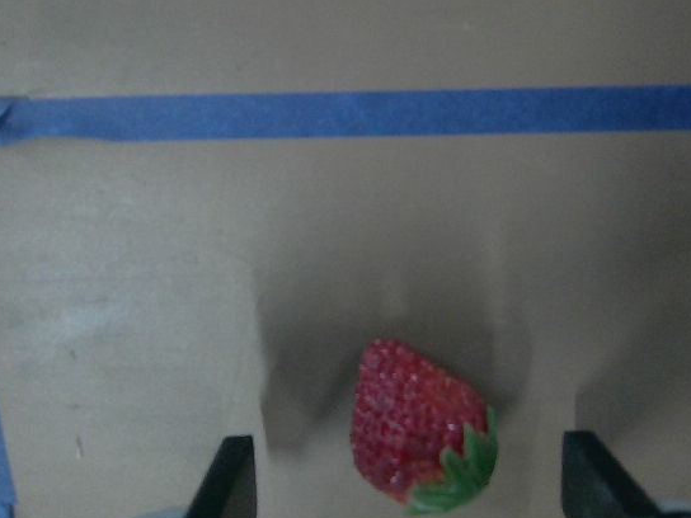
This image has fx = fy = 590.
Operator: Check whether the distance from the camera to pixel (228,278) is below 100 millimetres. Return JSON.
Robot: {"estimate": false}
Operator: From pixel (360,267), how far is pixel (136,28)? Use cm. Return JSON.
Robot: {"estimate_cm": 7.3}
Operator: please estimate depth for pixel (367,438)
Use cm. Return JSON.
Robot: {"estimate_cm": 13.1}
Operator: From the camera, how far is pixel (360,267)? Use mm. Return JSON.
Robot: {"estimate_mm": 143}
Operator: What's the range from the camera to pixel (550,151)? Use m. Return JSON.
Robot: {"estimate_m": 0.133}
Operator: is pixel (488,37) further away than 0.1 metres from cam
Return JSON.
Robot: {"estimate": true}
